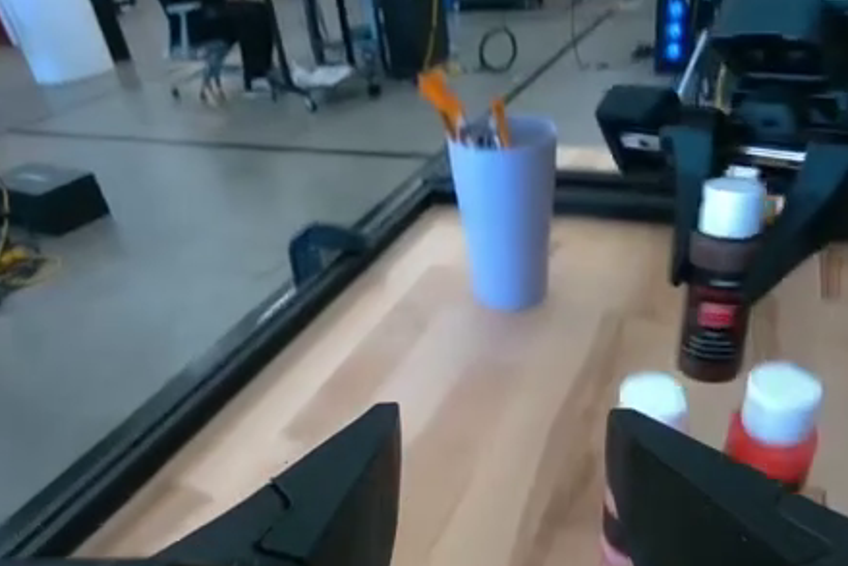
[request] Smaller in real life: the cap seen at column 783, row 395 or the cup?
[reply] cap
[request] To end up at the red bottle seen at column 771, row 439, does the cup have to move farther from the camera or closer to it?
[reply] closer
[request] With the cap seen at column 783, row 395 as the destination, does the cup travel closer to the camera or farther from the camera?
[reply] closer
